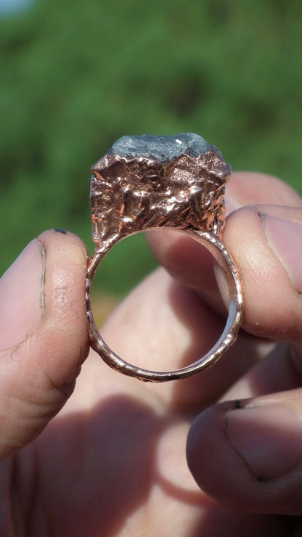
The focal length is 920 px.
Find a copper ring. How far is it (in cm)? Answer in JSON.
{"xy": [162, 205], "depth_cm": 12.2}
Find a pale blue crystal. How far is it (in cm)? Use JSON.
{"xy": [160, 146], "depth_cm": 12.0}
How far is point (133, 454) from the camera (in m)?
0.148
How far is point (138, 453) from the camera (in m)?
0.148
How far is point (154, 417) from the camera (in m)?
0.153
